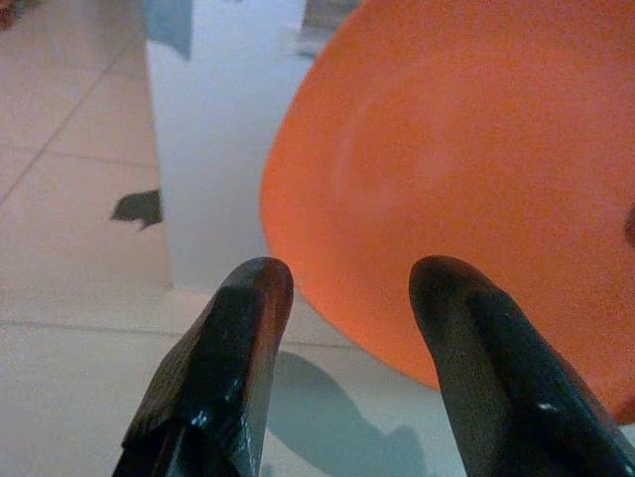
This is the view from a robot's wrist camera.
What distance separates the plate at pixel 466,169 from point 441,300? ~13.9 cm.
Looking at this photo, what's the depth of the plate at pixel 466,169? ~20.8 cm.
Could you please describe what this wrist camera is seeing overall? Two dark, shiny gripper fingers reach into view from the bottom, in front of a large, smooth orange object with a rounded edge. Behind it are a pale upright panel and a light tiled surface. A small dark shape with a jagged outline shows beside the panel on the left.
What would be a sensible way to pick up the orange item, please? Grip it gently by its rim, with one finger on each side of the edge.
Nearer to camera: point 516,97, or point 441,300? Point 441,300.
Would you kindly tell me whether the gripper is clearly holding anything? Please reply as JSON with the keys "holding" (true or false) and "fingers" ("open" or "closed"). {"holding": false, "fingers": "open"}
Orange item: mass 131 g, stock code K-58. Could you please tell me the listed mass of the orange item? 131 g
What depth would a depth sensor at the camera report for point 540,256? ~19.2 cm.
